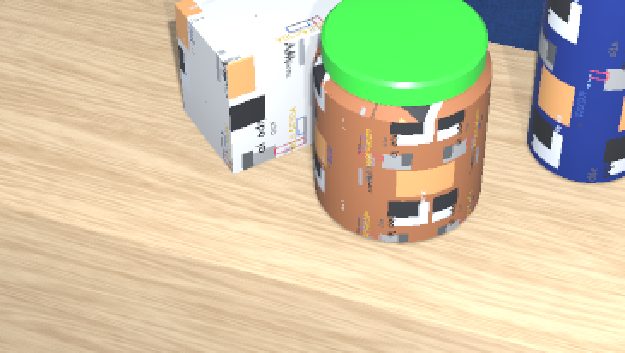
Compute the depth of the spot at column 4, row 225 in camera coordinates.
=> about 77.6 centimetres
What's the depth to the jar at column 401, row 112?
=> about 68.2 centimetres
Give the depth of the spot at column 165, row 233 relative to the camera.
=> about 75.1 centimetres
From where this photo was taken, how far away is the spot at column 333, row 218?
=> about 75.0 centimetres
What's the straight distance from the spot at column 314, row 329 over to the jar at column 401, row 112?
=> about 13.2 centimetres
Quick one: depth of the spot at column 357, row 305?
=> about 71.9 centimetres
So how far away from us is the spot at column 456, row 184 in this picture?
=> about 72.2 centimetres
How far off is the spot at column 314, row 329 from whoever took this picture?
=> about 74.4 centimetres
